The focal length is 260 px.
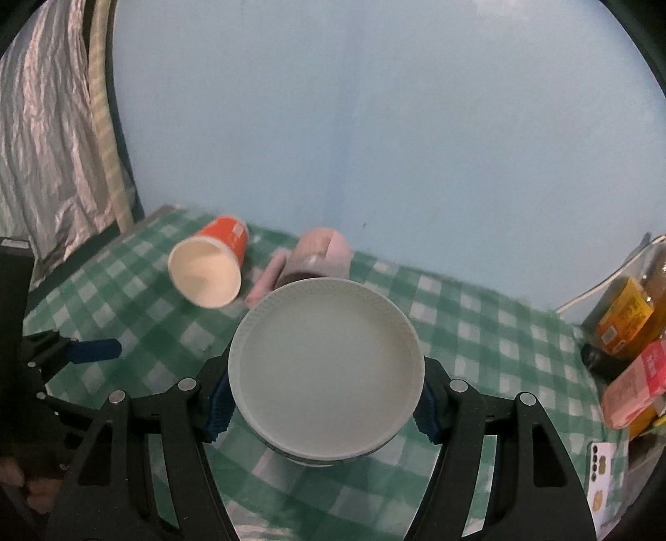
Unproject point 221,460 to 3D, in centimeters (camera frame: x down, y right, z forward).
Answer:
(15.5, -8.3, 15.6)

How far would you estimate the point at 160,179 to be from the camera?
1.463 ft

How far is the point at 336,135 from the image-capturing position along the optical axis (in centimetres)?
30.0

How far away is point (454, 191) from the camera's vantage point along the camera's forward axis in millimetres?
288

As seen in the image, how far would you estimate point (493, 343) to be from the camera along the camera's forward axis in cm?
27.2

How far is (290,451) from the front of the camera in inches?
2.37

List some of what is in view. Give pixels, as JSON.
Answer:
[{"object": "curtain", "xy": [46, 133]}]

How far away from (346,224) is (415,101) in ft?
0.66

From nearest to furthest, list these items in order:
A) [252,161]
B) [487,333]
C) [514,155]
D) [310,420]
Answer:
[310,420], [514,155], [487,333], [252,161]

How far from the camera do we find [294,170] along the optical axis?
349mm

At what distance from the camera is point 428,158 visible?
0.912ft

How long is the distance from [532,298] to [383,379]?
1.359 ft

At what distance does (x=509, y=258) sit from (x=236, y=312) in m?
0.38

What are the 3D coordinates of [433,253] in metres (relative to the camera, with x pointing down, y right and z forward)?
(-0.025, 0.162, 0.351)

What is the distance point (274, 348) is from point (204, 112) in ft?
1.36

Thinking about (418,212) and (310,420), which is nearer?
(310,420)

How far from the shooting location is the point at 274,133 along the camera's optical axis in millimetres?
322

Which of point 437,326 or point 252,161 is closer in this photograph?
point 437,326
